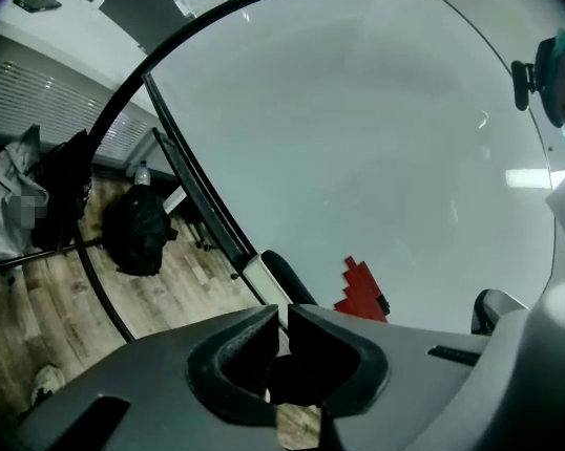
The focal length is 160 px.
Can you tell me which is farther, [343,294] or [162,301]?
[162,301]

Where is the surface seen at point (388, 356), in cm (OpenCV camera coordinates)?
(4.1, 5.1, 4.4)

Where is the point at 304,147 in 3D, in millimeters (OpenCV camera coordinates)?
(22, -82, 155)

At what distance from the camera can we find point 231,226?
16.9 centimetres

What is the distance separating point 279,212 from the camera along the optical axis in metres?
0.164

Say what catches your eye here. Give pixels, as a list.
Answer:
- eraser (288, 277)

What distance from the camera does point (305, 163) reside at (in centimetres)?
15.6

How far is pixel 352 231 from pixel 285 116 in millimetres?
144

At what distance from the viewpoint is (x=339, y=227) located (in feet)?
0.521

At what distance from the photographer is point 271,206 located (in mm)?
164

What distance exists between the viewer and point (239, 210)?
16.8 cm

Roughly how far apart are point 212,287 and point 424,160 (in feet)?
4.121

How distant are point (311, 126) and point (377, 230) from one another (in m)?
0.132

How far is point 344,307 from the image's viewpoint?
166 millimetres

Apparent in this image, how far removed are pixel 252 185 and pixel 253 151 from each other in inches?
1.45

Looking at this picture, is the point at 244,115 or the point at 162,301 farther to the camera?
the point at 162,301

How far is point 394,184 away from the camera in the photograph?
0.147 m

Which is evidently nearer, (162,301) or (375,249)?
(375,249)
